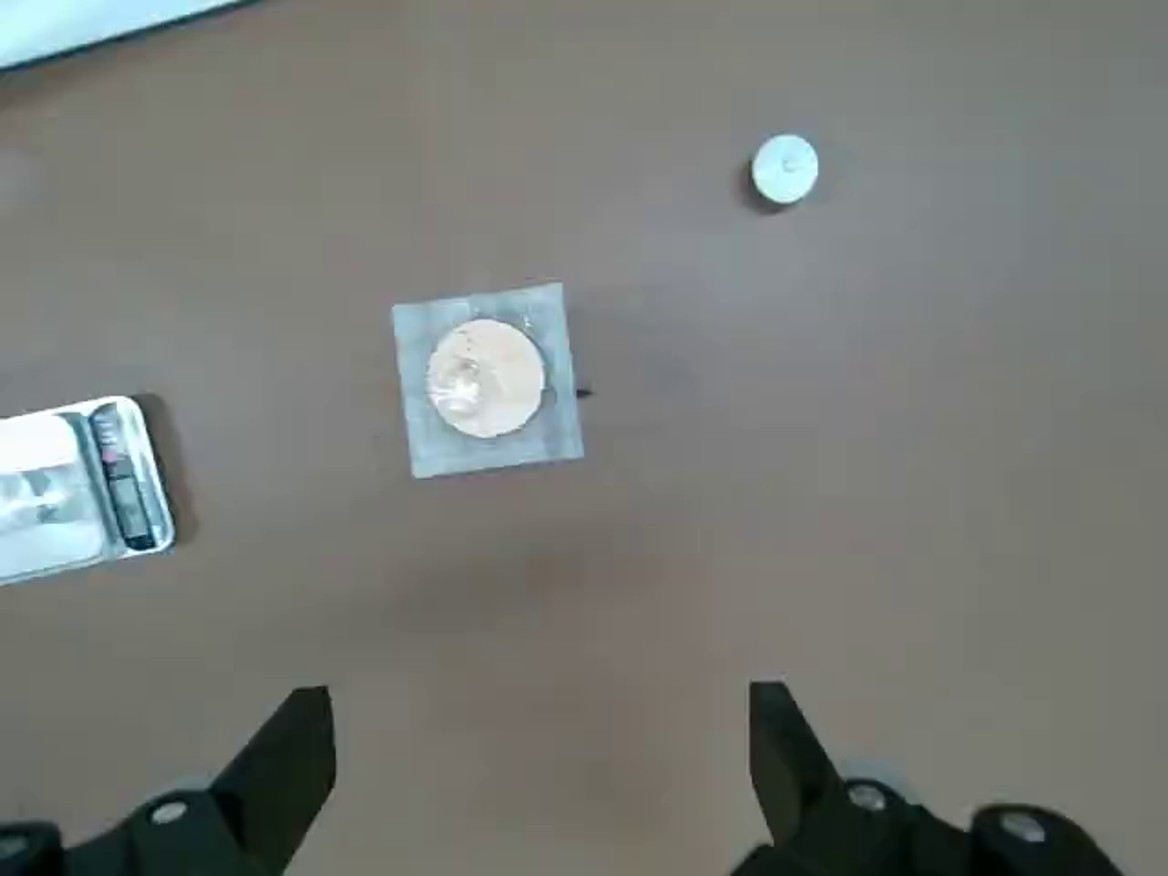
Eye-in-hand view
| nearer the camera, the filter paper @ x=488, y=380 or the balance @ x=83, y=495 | the filter paper |
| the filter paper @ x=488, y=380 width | 12.4 centimetres |
